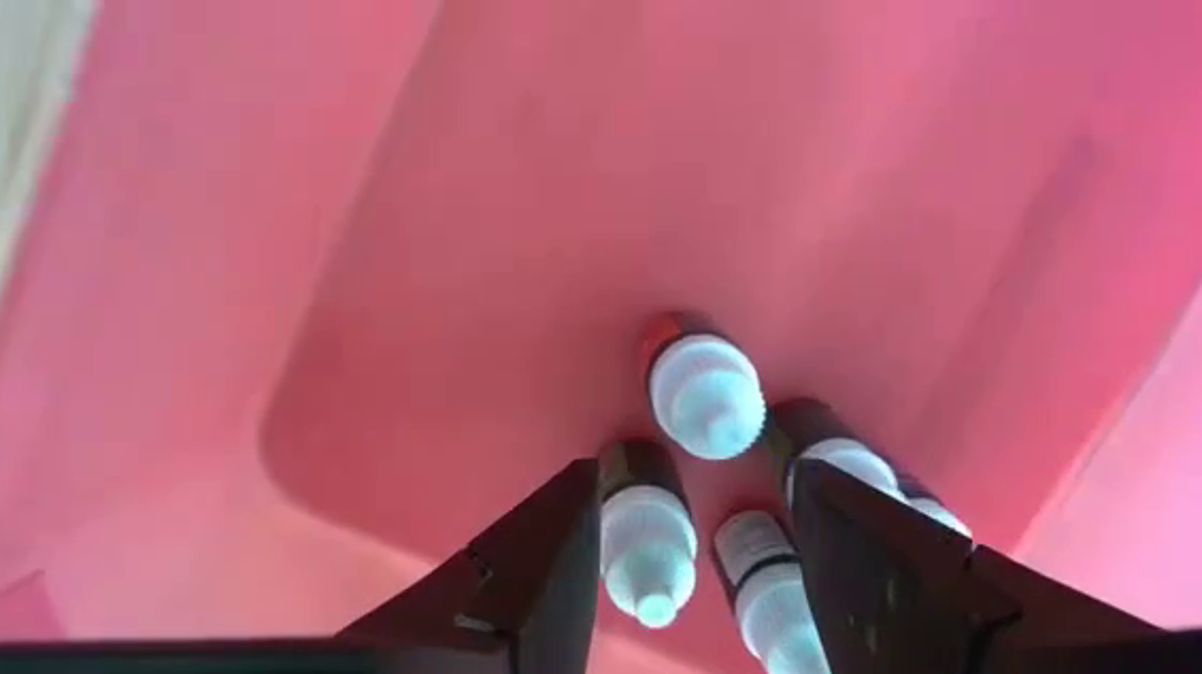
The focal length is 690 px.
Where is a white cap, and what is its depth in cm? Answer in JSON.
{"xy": [707, 402], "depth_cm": 10.2}
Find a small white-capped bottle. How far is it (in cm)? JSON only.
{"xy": [756, 551], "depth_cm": 13.7}
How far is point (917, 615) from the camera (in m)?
0.068
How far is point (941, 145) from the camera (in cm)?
13.7
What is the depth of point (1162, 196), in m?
0.144
